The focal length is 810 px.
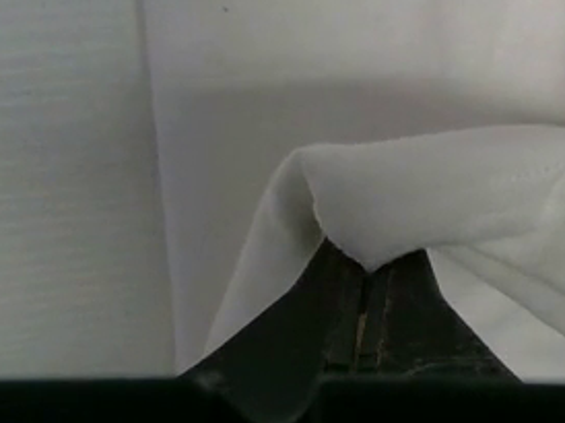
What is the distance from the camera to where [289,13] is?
20.9 cm

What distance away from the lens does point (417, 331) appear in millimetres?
93

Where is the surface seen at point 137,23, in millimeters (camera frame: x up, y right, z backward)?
(46, -35, -204)

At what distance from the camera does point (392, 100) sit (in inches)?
8.79

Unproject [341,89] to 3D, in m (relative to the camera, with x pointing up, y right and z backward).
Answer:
(0.033, 0.016, -0.220)

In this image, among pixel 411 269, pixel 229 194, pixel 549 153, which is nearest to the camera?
pixel 411 269

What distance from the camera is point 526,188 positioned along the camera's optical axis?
0.163 m

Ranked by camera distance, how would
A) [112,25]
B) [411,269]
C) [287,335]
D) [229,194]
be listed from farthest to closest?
[229,194] → [112,25] → [411,269] → [287,335]

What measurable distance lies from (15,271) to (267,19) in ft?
0.304

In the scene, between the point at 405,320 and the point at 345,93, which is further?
the point at 345,93

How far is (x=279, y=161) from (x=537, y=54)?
8.1 centimetres

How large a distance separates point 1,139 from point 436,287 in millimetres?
138

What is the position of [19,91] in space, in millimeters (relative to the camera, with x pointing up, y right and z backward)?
(29, -63, -206)

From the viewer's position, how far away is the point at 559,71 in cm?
22.8

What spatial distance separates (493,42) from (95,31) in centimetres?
10.6

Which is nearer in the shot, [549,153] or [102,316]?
[549,153]

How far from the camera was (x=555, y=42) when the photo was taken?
0.224m

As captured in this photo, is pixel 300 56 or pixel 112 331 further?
pixel 112 331

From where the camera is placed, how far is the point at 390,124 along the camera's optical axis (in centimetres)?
22.6

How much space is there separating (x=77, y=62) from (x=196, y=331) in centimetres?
8.3

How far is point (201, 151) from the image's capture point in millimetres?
220

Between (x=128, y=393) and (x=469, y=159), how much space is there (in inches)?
5.29

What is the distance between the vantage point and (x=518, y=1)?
0.218 m
